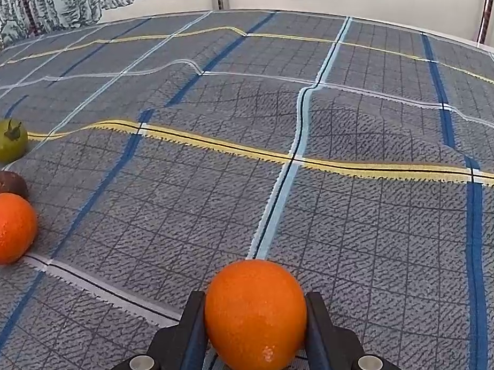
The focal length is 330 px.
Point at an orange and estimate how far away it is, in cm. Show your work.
Pixel: (255, 315)
Endpoints: (205, 318), (307, 318)
Size in the image = 307 - 205 = 102 px
Actual size ≈ 3.3 cm
Distance from the camera = focal length · actual size / size in the image = 330 · 3.3 / 102 = 10.7 cm
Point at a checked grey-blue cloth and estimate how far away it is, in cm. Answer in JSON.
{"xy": [386, 227], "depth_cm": 15.4}
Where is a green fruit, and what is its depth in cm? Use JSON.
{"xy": [7, 140], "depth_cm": 20.0}
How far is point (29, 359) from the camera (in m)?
0.116
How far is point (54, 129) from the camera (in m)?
0.241
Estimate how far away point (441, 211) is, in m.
0.151
